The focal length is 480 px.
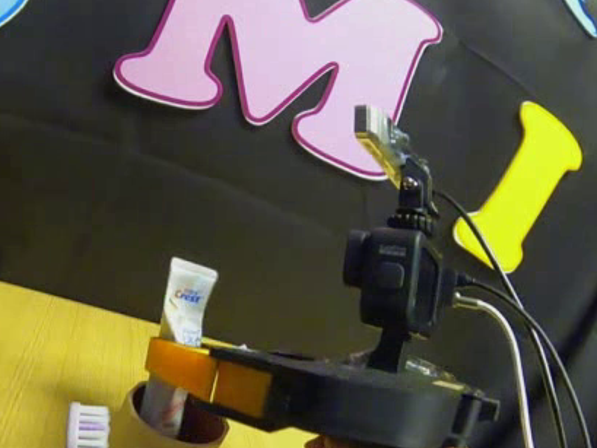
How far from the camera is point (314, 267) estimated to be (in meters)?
0.637

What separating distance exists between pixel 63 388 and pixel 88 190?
0.867 ft

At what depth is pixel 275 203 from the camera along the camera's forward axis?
0.585 meters

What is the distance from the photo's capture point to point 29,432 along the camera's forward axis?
29.4 centimetres

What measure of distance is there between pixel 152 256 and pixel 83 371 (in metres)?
0.195

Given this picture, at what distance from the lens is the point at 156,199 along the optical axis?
53.7cm

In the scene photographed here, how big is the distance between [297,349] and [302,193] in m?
0.265

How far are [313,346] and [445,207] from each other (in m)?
0.312

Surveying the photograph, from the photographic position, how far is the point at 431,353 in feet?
2.573

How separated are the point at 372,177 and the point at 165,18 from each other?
0.320m

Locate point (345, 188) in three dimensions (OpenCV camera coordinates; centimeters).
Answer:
(6.3, -5.2, 60.6)

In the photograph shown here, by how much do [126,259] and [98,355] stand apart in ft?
0.487

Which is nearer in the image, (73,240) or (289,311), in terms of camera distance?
(73,240)

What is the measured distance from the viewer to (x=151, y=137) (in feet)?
1.670

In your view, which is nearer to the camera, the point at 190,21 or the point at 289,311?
the point at 190,21

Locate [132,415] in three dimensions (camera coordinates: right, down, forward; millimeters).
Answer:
(-98, 135, 254)

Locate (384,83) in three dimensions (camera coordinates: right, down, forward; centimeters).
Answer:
(12.9, -20.2, 57.7)

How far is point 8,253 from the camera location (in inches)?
19.84

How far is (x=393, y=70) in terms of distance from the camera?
578 millimetres

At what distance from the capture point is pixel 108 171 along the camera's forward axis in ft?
1.662
